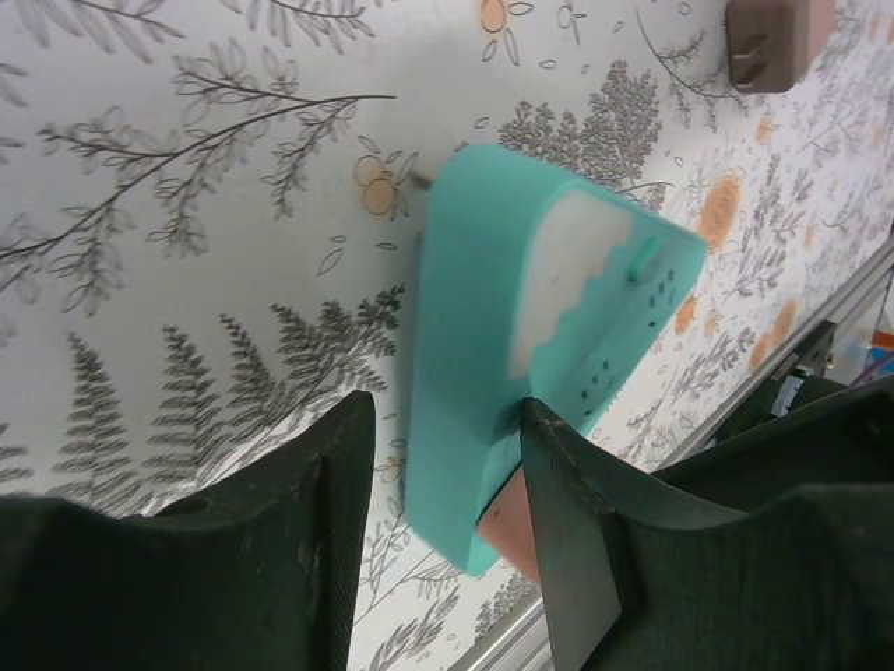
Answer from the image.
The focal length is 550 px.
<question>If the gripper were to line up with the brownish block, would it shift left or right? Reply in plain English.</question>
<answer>To center on the brownish block, the arm must translate right.</answer>
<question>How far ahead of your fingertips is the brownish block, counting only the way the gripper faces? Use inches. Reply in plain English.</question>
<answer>Along the gripper's pointing direction, the brownish block lies ahead of the fingertips by 6.2 in.</answer>
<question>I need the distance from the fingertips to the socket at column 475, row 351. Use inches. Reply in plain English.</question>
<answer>The distance from the fingertips to the socket is 0.8 in.</answer>
